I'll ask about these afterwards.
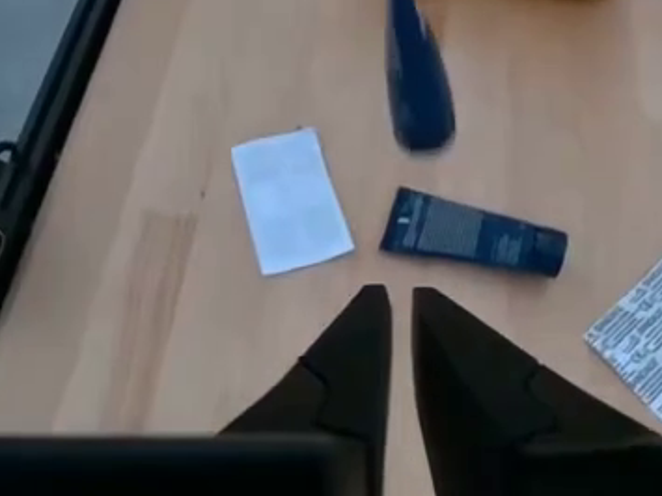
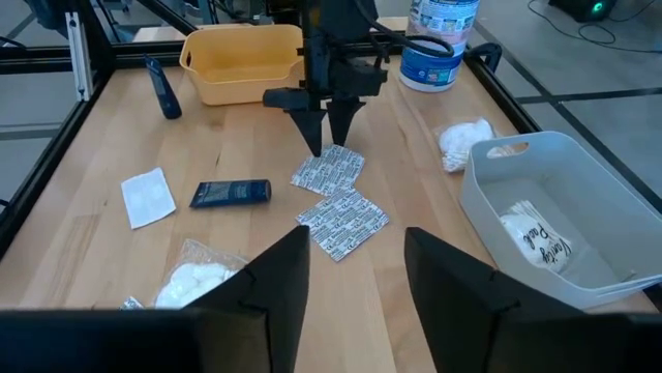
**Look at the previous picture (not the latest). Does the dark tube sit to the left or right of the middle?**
right

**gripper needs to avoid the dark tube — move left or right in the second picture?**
right

